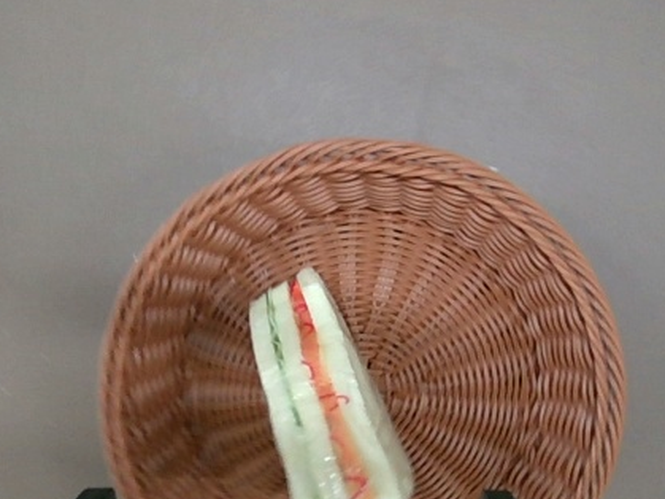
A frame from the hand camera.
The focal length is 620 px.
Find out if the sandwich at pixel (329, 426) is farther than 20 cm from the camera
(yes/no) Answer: Yes.
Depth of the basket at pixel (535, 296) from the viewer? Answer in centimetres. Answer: 35.2 cm.
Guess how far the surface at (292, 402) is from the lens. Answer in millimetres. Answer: 302 mm.
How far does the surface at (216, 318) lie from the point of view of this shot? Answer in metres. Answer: 0.373 m.
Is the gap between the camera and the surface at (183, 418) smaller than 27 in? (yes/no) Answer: Yes.
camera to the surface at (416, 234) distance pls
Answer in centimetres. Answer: 36.8 cm.
